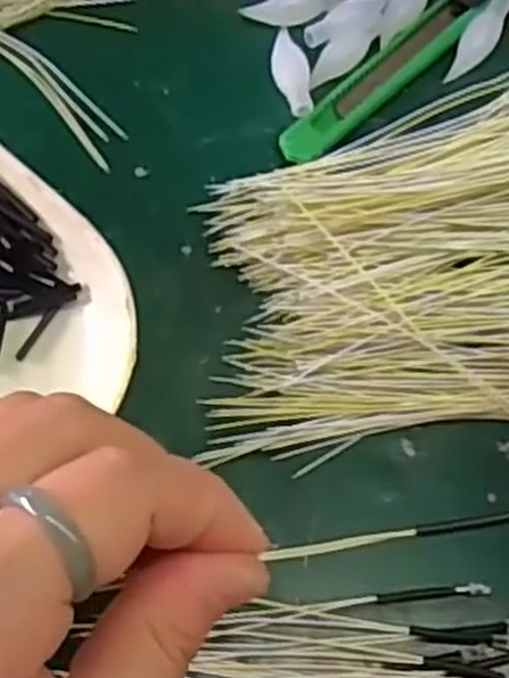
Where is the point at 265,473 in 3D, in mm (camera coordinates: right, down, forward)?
(3, 36, 233)

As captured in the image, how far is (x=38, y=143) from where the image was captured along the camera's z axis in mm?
271

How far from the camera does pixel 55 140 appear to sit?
0.892 ft

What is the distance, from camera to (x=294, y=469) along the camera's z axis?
0.234 meters

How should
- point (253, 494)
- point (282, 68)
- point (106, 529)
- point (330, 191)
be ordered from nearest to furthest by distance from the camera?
point (106, 529)
point (253, 494)
point (330, 191)
point (282, 68)

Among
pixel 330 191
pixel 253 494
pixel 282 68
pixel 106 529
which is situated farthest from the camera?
pixel 282 68

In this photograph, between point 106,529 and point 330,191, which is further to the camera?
point 330,191

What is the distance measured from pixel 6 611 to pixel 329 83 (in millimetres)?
210

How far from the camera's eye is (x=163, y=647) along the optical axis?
0.497 ft

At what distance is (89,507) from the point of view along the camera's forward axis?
13.0cm

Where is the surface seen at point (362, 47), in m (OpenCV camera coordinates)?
(0.033, -0.091, 0.288)

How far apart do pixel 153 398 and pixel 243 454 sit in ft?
0.094

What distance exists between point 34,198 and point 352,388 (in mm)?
101

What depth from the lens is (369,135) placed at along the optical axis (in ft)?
0.916

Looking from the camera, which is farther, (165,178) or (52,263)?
(165,178)

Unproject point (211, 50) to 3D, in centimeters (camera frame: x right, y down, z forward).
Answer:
(-1.4, -9.1, 28.9)

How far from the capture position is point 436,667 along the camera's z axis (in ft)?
0.697

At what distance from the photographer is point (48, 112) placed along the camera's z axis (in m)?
0.276

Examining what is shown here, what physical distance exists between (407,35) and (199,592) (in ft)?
0.671

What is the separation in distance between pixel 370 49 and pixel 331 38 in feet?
0.042

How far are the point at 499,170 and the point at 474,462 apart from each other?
0.083 meters

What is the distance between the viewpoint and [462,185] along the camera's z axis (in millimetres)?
256

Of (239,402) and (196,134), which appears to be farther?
(196,134)
